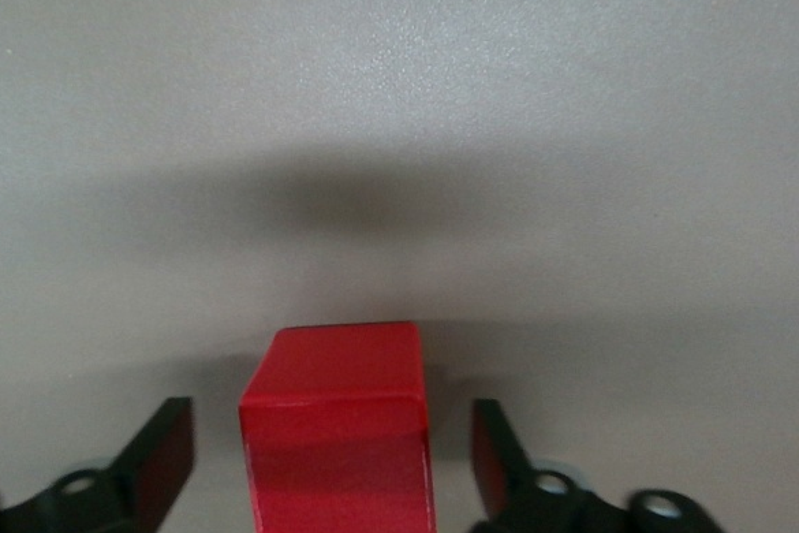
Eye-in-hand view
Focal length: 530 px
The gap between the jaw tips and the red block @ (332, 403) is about 30 mm.
